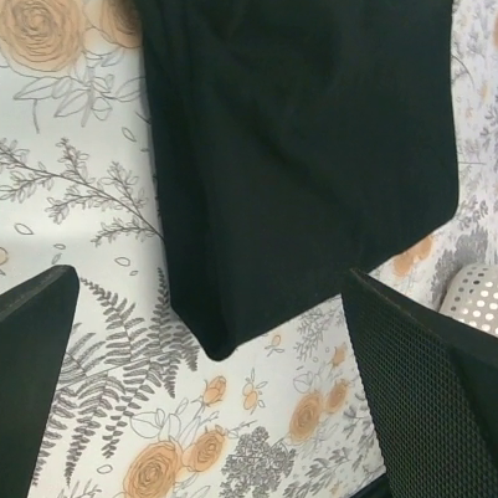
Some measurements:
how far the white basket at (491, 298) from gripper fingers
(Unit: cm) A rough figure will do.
43 cm
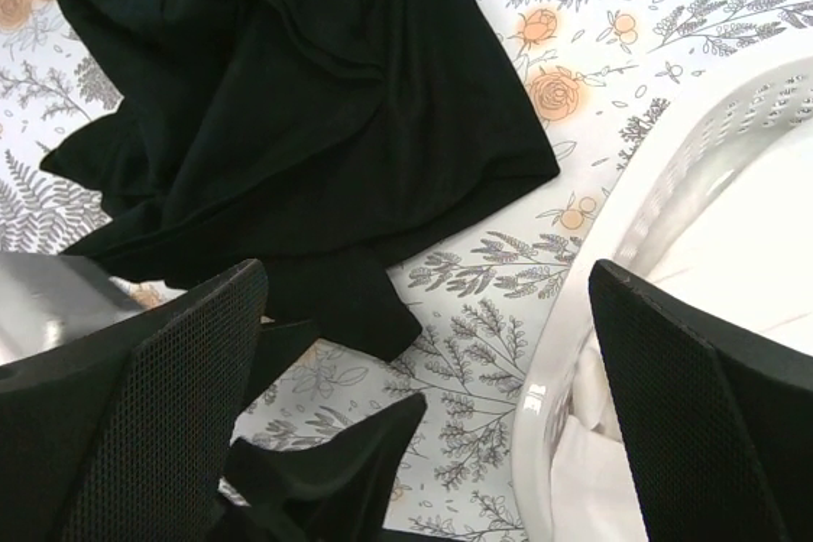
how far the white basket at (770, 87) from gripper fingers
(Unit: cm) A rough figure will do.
16 cm
